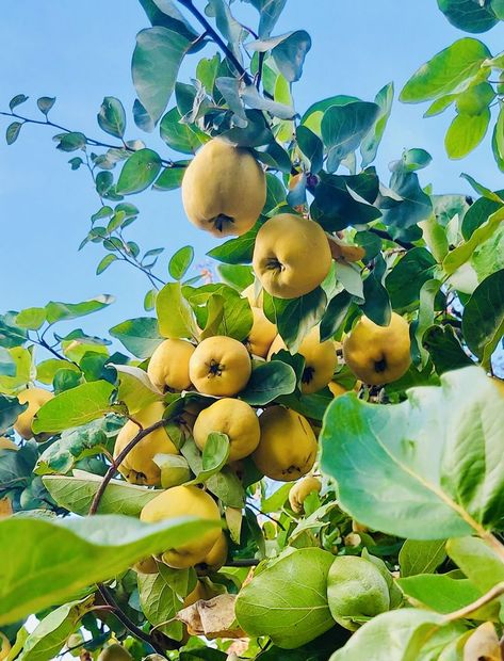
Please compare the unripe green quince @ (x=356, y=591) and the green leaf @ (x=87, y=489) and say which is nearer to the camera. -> The unripe green quince.
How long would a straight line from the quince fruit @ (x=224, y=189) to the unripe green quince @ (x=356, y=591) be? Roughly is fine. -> Around 378 mm.
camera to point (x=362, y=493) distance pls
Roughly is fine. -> Around 679 mm.
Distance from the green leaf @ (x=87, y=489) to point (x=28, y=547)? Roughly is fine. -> Around 522 mm.
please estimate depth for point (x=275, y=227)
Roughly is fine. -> Around 1074 mm.
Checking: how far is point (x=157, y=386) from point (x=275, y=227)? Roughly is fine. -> Around 200 mm.
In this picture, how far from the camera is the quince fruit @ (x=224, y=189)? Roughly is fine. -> Around 1049 mm.
